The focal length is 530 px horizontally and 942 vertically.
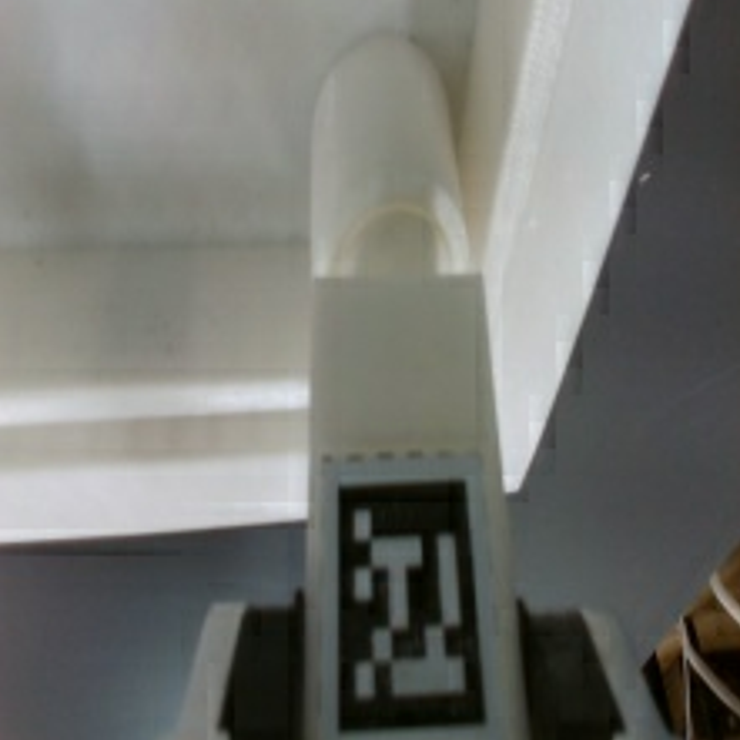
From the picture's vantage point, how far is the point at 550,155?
4.02 inches

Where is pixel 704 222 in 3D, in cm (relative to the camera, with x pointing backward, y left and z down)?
(-15.6, -9.9, -2.5)

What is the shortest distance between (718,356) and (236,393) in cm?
16.7

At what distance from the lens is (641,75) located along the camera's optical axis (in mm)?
95

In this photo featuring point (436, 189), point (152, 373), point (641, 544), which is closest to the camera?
point (436, 189)

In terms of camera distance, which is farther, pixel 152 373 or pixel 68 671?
pixel 68 671

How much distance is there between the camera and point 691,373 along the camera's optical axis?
0.628ft

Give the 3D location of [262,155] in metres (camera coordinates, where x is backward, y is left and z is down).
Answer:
(-0.130, 0.026, -0.030)

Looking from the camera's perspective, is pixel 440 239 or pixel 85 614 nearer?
pixel 440 239

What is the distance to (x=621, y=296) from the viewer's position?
0.553ft

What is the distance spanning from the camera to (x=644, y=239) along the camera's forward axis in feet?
0.52

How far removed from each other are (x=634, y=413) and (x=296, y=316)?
137 mm

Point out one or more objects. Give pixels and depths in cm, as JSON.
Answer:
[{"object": "held leg", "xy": [403, 430], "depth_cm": 8.0}]

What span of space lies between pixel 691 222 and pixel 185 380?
144 mm

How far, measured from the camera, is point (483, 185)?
112mm

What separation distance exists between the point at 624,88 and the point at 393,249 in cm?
4.6

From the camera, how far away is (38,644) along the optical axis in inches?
9.61

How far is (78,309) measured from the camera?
0.428ft
